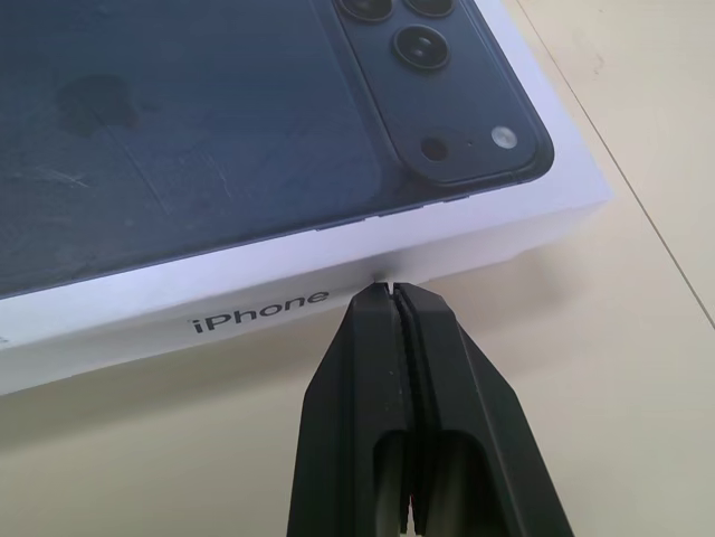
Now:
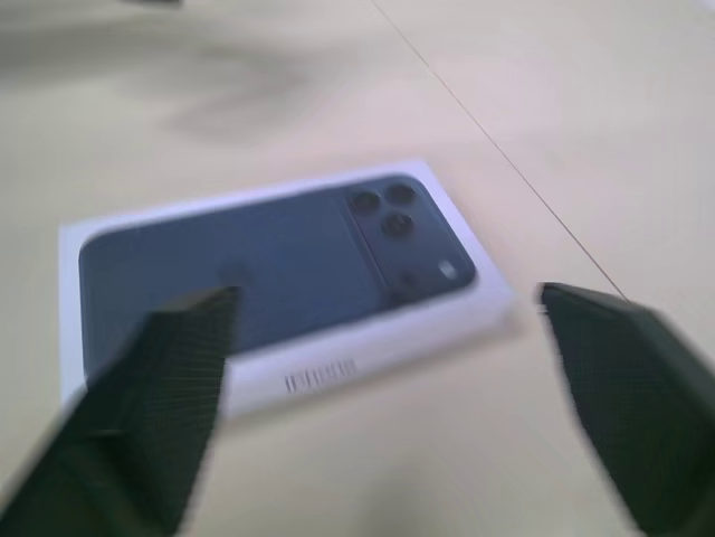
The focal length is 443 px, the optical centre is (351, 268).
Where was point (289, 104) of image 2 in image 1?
out of view
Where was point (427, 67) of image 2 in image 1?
out of view
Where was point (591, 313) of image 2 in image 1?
on the gripper
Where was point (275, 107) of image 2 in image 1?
out of view
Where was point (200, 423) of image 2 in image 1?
on the gripper
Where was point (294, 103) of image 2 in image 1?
out of view
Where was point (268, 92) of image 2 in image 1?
out of view
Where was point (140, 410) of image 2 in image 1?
on the gripper
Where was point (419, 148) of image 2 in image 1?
out of view
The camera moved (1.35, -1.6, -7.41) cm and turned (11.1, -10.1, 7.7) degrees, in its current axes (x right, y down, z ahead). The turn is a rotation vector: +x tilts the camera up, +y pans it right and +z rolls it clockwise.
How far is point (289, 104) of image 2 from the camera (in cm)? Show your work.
In image 1: out of view, so can't triangulate
Estimated depth ~ 29.2 cm
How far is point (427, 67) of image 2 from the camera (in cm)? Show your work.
In image 1: out of view, so can't triangulate
Estimated depth ~ 32.7 cm
